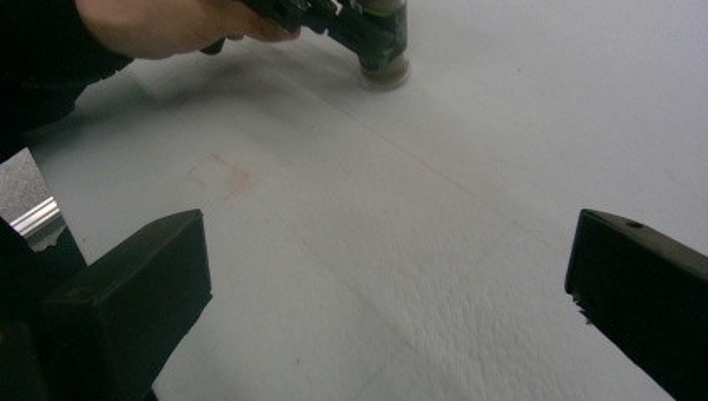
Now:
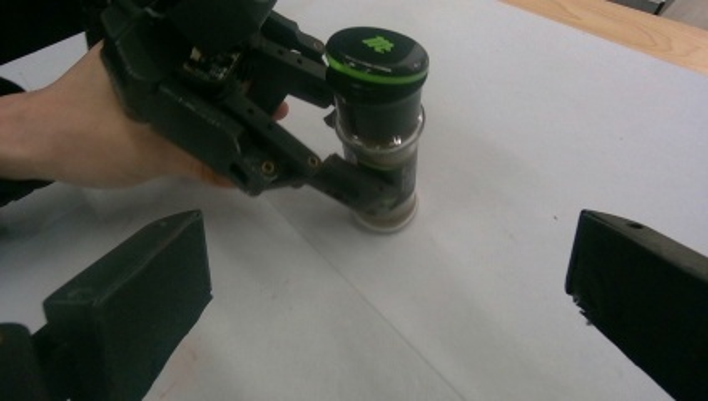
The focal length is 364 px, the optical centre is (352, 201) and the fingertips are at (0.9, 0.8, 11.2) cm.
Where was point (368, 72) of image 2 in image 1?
out of view
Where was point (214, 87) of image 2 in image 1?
out of view
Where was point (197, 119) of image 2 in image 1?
out of view
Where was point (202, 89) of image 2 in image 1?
out of view
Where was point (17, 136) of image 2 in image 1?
[119, 6]
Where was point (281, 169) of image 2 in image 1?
[309, 5]
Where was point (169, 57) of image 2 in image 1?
out of view
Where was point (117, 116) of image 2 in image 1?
out of view
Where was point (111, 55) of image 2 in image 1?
out of view
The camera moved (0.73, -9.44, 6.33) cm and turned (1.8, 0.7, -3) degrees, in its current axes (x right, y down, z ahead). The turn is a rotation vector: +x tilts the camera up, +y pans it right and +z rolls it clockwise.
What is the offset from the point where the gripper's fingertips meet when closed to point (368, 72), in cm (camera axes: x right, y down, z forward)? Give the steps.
In image 1: out of view, so can't triangulate
Depth by eye ≈ 12.8 cm
Right of the camera = (x − centre x) × depth / focal length = (368 − 352) × 12.8 / 364 = 0.6 cm
Down from the camera = (y − centre y) × depth / focal length = (72 − 201) × 12.8 / 364 = -4.5 cm
From the fingertips = (right, down, depth) − fingertips = (0.6, -4.5, 12.8) − (0.9, 0.8, 11.2) = (-0.3, -5.3, 1.6) cm
Between the fingers? no
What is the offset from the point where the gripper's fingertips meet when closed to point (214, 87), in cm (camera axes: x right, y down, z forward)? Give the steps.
In image 1: out of view, so can't triangulate
Depth by eye ≈ 13.9 cm
Right of the camera = (x − centre x) × depth / focal length = (214 − 352) × 13.9 / 364 = -5.3 cm
Down from the camera = (y − centre y) × depth / focal length = (87 − 201) × 13.9 / 364 = -4.4 cm
From the fingertips = (right, down, depth) − fingertips = (-5.3, -4.4, 13.9) − (0.9, 0.8, 11.2) = (-6.2, -5.2, 2.7) cm
Between the fingers? no
